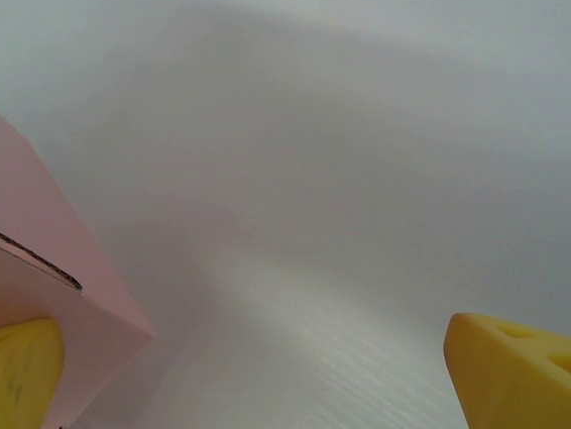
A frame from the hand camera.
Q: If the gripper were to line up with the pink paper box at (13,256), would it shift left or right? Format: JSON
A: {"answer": "left"}
